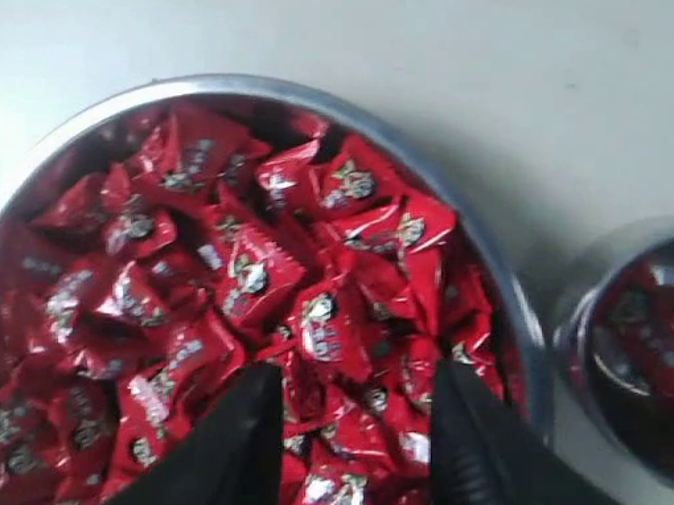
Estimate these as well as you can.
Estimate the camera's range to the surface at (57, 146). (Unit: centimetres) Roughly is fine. about 25cm
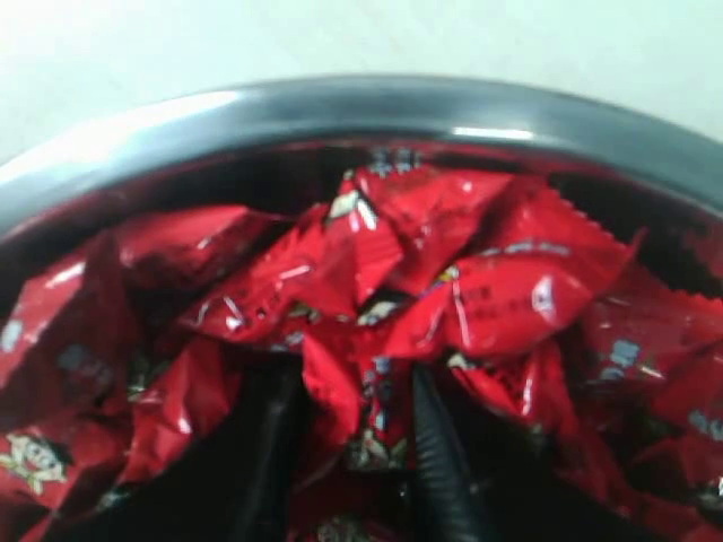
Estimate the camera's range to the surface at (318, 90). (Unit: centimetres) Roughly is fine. about 7cm
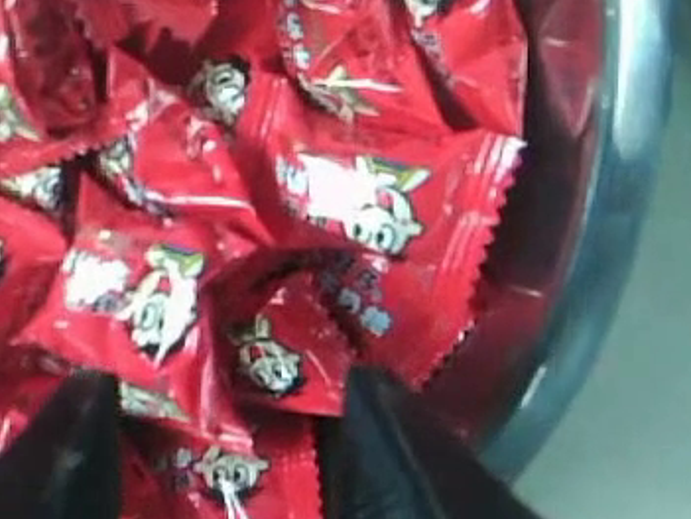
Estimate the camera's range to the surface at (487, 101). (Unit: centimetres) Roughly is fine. about 14cm
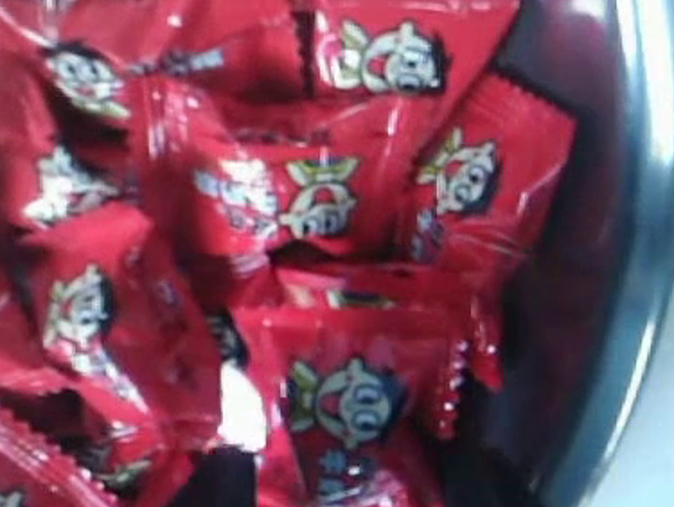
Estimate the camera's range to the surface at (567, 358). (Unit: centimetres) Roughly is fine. about 13cm
